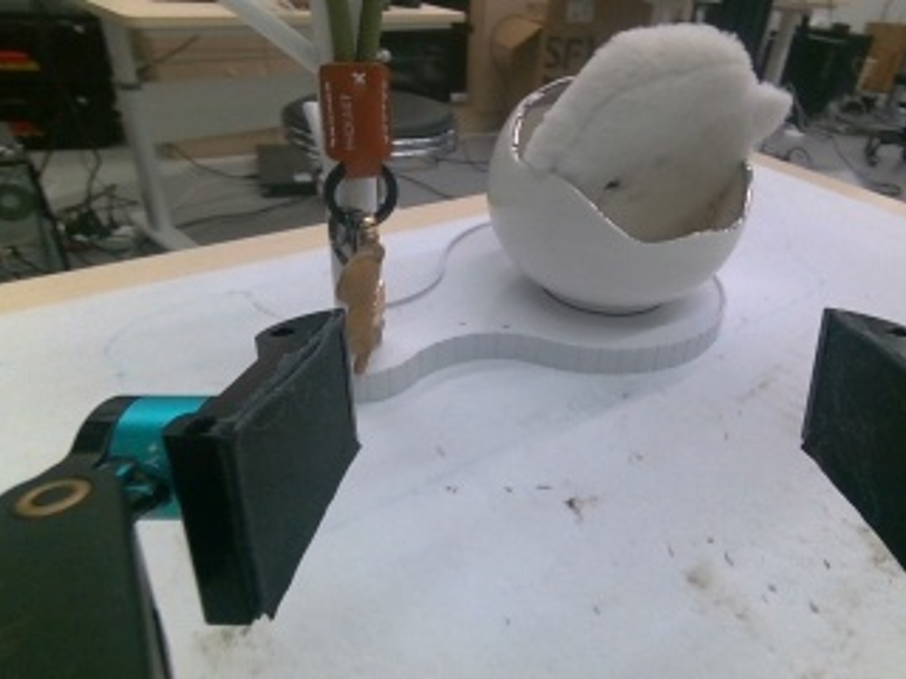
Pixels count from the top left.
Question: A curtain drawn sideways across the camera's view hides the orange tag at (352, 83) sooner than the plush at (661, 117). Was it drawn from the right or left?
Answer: left

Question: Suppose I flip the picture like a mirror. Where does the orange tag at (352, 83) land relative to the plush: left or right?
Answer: right

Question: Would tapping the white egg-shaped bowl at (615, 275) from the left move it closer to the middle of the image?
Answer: no

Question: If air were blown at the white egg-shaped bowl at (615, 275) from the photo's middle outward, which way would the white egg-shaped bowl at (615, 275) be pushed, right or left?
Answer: right

